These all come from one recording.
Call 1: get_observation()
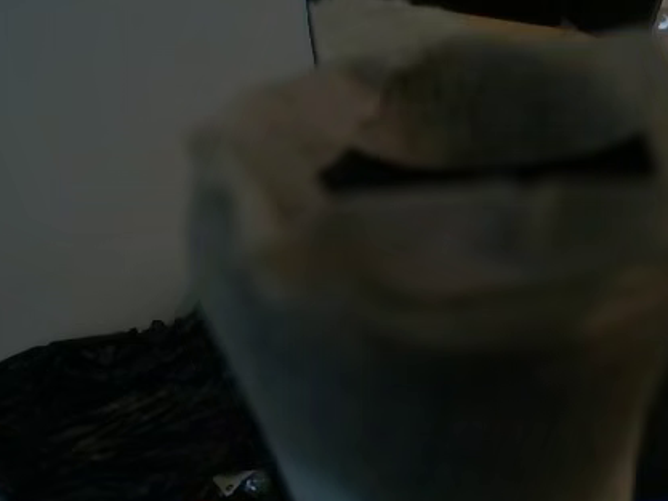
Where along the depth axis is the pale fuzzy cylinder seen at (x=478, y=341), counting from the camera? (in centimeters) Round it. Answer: 7
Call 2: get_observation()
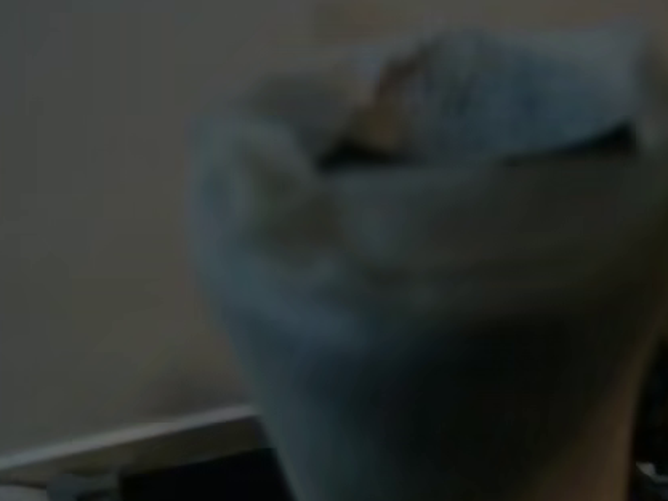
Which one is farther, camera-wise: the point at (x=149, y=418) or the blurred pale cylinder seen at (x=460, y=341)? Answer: point at (x=149, y=418)
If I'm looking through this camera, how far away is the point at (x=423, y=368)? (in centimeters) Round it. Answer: 9
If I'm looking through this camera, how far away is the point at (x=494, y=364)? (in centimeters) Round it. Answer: 9
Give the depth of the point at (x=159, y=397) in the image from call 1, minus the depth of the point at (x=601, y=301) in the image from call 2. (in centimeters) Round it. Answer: 36
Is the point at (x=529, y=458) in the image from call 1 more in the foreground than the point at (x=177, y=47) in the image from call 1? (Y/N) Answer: Y.
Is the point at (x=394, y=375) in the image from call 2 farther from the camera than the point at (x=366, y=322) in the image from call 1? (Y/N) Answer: Y.
